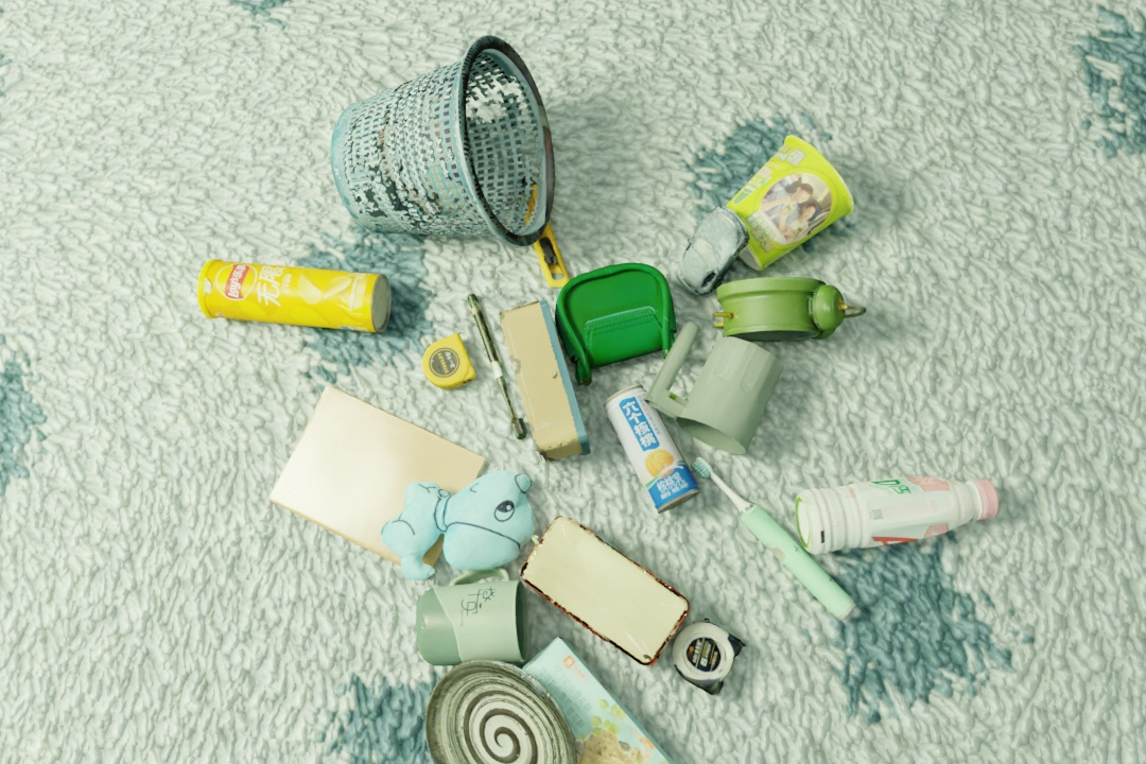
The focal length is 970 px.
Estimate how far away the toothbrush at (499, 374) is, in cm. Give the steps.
Edge pixels: (469, 295), (523, 440)
Actual span across the view: about 17.7 cm
Span in the image = sqrt((523 - 469)^2 + (440 - 295)^2) = 155 px
Depth = focal length * actual span / span in the image = 970 * 17.7 / 155 = 110.8 cm
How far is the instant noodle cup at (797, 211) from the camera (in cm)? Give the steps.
Edge pixels: (739, 258), (849, 189)
Actual span across the view: about 14.6 cm
Span in the image = sqrt((849 - 739)^2 + (258 - 189)^2) = 130 px
Depth = focal length * actual span / span in the image = 970 * 14.6 / 130 = 108.9 cm
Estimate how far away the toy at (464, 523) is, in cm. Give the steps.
Edge pixels: (381, 536), (533, 512)
Actual span across the view: about 16.7 cm
Span in the image = sqrt((533 - 381)^2 + (536 - 512)^2) = 154 px
Depth = focal length * actual span / span in the image = 970 * 16.7 / 154 = 105.2 cm
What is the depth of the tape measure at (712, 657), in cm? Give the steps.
Edge pixels: (673, 640), (730, 670)
Actual span across the view: about 6.6 cm
Span in the image = sqrt((730 - 673)^2 + (670 - 640)^2) = 64 px
Depth = focal length * actual span / span in the image = 970 * 6.6 / 64 = 100.0 cm
